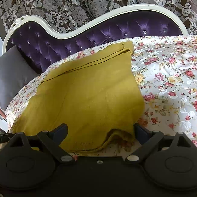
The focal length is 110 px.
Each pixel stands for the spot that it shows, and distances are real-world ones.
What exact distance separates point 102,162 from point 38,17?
101.0cm

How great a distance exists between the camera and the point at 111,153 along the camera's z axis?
0.133 metres

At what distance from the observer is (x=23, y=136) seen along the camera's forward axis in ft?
0.247

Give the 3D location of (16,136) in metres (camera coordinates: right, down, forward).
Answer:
(-0.069, 0.032, 0.072)

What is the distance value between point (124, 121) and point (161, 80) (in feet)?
0.474

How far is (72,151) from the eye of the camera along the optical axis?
0.520 feet

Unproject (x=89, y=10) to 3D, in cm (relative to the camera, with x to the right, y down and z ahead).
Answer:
(-5.9, -56.4, 56.7)

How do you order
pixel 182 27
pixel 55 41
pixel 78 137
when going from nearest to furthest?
pixel 78 137 < pixel 182 27 < pixel 55 41

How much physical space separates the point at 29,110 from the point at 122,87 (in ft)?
1.099

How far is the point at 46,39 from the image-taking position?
2.347ft

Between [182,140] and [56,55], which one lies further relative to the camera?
[56,55]

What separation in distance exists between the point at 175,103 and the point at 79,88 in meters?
0.243

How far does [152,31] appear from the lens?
1.420 ft

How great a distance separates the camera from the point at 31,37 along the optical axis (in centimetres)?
69.0

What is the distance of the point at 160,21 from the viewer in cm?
39.1

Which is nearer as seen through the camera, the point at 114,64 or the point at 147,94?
the point at 147,94

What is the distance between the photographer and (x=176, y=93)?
0.185 metres
